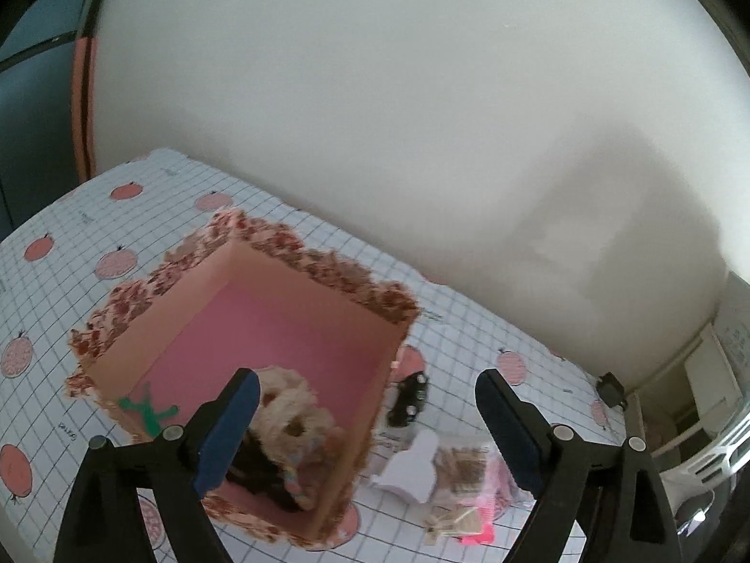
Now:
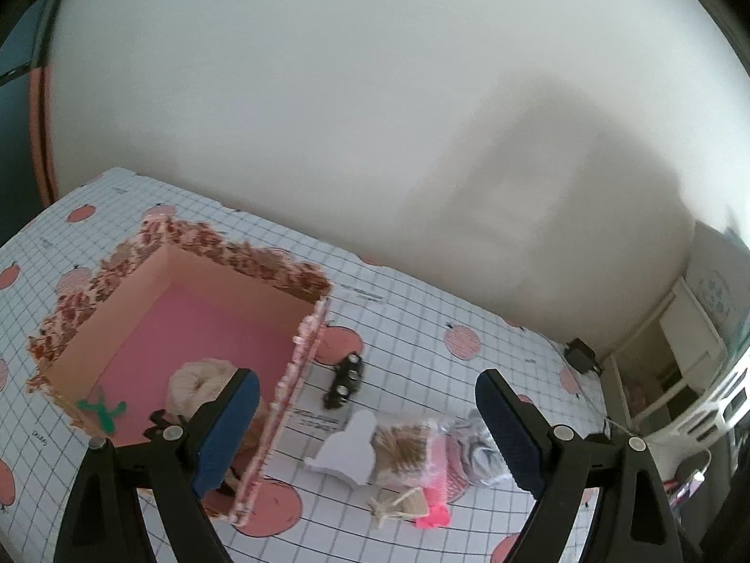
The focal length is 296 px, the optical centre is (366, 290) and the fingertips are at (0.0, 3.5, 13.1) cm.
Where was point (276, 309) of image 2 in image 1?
[352, 324]
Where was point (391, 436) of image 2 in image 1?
[452, 457]
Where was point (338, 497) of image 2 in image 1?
[395, 513]
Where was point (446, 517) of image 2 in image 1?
[491, 535]
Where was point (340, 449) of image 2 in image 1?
[403, 467]
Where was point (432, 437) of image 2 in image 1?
[489, 460]
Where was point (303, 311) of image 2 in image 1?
[385, 330]
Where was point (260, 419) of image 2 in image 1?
[336, 437]
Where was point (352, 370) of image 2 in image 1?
[419, 391]
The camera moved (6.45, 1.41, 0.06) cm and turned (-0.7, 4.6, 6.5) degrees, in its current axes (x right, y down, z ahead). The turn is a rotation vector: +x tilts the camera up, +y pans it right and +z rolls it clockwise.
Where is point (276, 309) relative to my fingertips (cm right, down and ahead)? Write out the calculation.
Same point in image 1: (352, 324)
Lens distortion: small
Corrected for the turn = (352, 324) rotated by (0.7, -4.6, -6.5) degrees = (332, 323)
Disparity in x = 332 - 276 = 56 px
Pixels from centre = 332 - 366 = -34 px
Depth = (focal length × move right - pixels from centre × move ahead) / disparity = (296 × 6.45 - (-34) × 0.06) / 56 = (1909.2 - (-2.04)) / 56 = 1911.24 / 56 = 34.1 cm
Right of the camera ≈ -10.8 cm
Down from the camera ≈ 2.3 cm
Offset = (right, down, depth) - fingertips = (-10.8, 2.3, 34.1) - (0.0, 3.5, 13.1) = (-10.8, -1.2, 21.0) cm
Would closing now pinch that exact spot? no
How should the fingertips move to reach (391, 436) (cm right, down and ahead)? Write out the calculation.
Same point in image 1: (452, 457)
Lens distortion: too large to triangulate
Depth ≈ 28.0 cm
Right of the camera ≈ 2.7 cm
Down from the camera ≈ 15.2 cm
Offset = (right, down, depth) - fingertips = (2.7, 15.2, 28.0) - (0.0, 3.5, 13.1) = (2.7, 11.7, 14.9) cm
Would closing now pinch that exact spot? no
